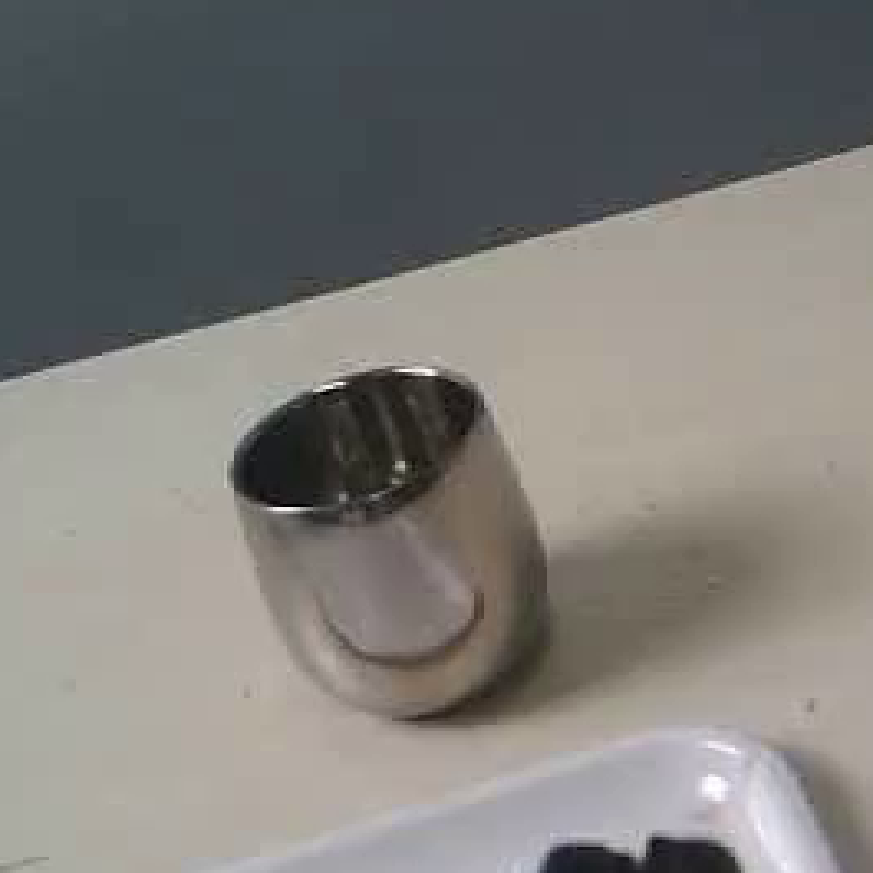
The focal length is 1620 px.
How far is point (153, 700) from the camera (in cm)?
46.0
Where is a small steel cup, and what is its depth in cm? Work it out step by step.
Location: (439, 607)
Endpoints: (339, 378), (448, 707)
Size in the image = sqrt((448 - 339)^2 + (707 - 378)^2) = 347 px
Physical size: about 9.2 cm
Distance from the camera = focal length * physical size / size in the image = 1620 * 9.2 / 347 = 43.0 cm
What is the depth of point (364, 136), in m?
0.78
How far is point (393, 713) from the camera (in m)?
0.42
